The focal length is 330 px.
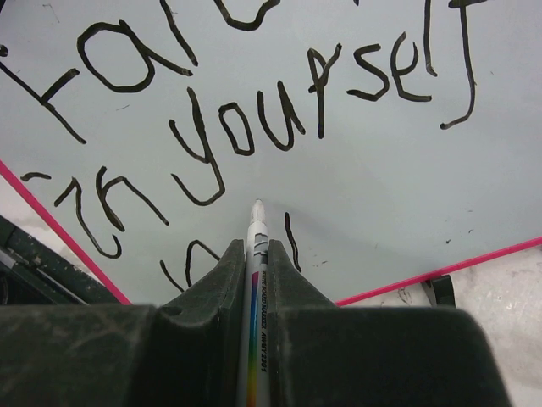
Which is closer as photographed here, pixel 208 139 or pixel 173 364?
pixel 173 364

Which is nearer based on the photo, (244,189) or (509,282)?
(244,189)

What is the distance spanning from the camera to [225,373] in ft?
0.256

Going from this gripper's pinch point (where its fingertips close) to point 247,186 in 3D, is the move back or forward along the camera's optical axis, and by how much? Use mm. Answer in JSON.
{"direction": "forward", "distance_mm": 52}

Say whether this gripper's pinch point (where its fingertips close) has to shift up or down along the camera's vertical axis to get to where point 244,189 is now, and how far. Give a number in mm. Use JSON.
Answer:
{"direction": "up", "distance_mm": 29}

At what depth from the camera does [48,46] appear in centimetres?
16.0

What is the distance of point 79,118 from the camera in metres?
0.178

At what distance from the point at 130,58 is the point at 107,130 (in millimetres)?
42

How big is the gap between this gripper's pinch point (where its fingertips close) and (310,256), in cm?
8.7

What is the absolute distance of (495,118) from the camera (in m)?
0.183

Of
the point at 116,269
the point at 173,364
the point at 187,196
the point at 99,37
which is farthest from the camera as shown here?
the point at 116,269

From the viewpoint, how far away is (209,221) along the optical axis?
0.213 metres

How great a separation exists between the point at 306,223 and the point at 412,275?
9.4cm

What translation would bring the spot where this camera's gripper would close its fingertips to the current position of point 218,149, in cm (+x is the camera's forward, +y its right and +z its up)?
(3.9, -2.5, 5.1)

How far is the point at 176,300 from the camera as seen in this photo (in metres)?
0.084

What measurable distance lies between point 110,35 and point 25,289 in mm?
346

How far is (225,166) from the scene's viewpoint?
19.3 centimetres

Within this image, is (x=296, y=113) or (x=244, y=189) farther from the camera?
(x=244, y=189)

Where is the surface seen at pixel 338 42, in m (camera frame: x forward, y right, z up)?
(0.162, 0.032, 0.079)

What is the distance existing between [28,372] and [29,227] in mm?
456

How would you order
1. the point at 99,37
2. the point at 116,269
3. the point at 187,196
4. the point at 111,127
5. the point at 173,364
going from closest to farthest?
the point at 173,364, the point at 99,37, the point at 111,127, the point at 187,196, the point at 116,269

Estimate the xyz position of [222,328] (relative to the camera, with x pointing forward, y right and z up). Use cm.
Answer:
(7.2, -1.1, -2.7)

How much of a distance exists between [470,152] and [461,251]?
7.6cm

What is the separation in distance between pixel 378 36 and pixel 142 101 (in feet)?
0.407

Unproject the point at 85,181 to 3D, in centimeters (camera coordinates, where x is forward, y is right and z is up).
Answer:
(19.7, -11.2, 1.4)

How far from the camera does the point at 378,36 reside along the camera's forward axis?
161mm

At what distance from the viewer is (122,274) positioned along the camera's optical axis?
0.770 ft
